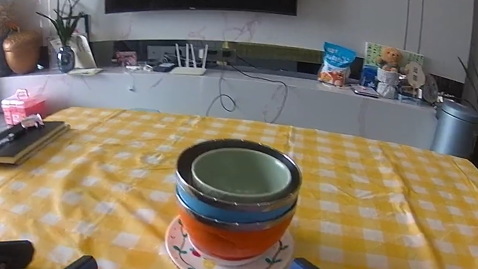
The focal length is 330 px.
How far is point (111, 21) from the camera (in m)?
1.954
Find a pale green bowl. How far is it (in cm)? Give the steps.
Location: (227, 174)
Opposite edges: (191, 172), (290, 178)
Size in the image = sqrt((290 - 191)^2 + (178 - 172)^2) = 99 px
Real size ≈ 9.6 cm
Distance from the camera = focal length * real size / size in the image = 330 * 9.6 / 99 = 32.0 cm
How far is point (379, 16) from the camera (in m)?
1.471
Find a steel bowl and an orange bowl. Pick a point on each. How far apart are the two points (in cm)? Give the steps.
Steel bowl: at (183, 167), depth ≈ 31.6 cm
Orange bowl: at (220, 242), depth ≈ 30.0 cm
Gap across the image ≈ 7.8 cm
Depth gap = 31.6 - 30.0 = 1.6 cm
Total distance = sqrt(gap across the image^2 + depth gap^2) = sqrt(7.8^2 + 1.6^2) = 8.0 cm
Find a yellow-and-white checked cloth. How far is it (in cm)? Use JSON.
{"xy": [391, 215], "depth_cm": 43.0}
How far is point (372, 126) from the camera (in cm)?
157.0
